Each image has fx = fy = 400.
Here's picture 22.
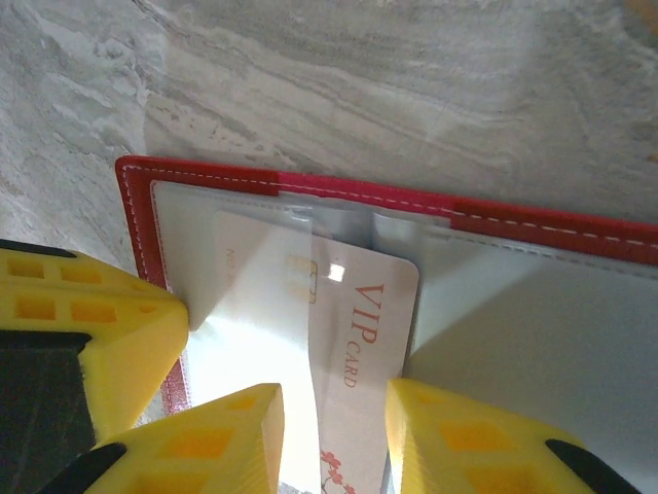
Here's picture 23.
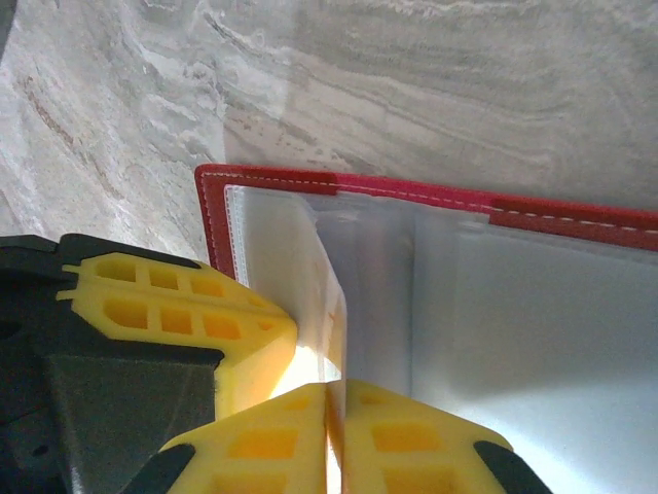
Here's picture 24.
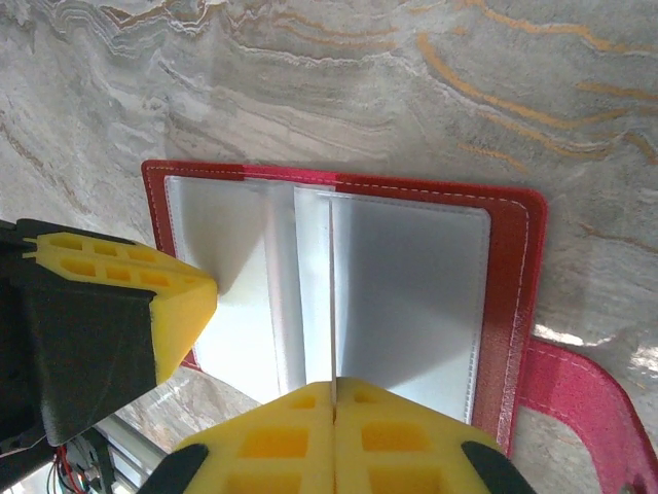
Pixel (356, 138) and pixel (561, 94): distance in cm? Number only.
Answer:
5.4
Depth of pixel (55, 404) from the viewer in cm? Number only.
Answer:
12.1
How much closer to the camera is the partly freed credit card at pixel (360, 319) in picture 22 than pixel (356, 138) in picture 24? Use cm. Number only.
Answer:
2.6
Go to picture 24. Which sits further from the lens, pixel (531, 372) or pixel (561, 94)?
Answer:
pixel (531, 372)
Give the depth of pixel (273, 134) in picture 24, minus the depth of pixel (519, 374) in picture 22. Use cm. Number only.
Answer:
5.5
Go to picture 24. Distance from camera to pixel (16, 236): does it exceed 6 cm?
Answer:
Yes
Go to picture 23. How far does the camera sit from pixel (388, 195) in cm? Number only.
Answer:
9.9
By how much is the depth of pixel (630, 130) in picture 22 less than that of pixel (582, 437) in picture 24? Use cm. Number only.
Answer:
4.5
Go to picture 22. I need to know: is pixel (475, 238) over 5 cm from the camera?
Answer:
Yes
